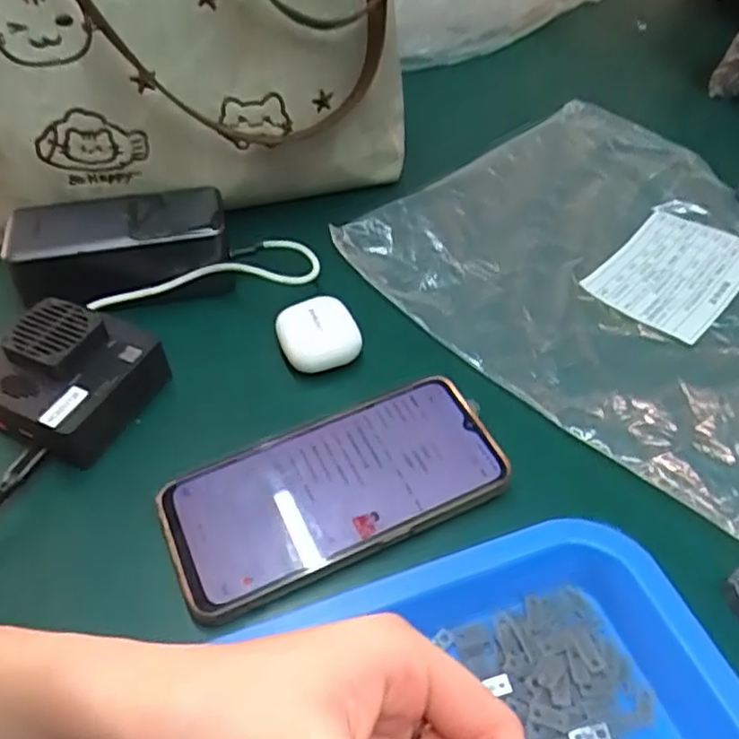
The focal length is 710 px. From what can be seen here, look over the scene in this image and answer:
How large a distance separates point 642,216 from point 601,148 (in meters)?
0.08

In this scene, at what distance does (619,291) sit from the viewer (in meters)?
0.46

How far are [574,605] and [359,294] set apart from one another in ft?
0.75

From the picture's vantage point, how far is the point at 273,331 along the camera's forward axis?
0.43 metres

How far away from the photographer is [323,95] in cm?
46.7

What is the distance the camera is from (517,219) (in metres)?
0.51

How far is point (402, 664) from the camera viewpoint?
0.20m

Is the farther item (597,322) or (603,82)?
(603,82)

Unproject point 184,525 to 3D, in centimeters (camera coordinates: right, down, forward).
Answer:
(-9.0, 7.5, 34.4)

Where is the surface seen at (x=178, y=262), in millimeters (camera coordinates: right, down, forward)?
(-119, -66, 439)

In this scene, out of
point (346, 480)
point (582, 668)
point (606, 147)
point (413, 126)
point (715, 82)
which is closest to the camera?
point (582, 668)

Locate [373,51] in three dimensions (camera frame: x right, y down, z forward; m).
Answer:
(0.003, -0.208, 0.464)

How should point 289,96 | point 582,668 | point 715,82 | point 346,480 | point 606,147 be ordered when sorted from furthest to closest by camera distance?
point 715,82 > point 606,147 > point 289,96 > point 346,480 > point 582,668

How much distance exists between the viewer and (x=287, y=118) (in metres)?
0.48

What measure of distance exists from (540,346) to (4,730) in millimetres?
325

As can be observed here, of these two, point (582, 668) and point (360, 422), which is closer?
point (582, 668)

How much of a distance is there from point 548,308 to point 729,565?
0.19 meters

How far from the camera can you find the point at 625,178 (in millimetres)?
538

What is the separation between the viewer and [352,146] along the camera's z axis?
0.49 metres

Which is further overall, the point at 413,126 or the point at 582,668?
the point at 413,126

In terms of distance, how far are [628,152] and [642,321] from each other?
6.88 inches

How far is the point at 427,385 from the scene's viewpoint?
38.8 cm

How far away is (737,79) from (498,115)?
0.23m
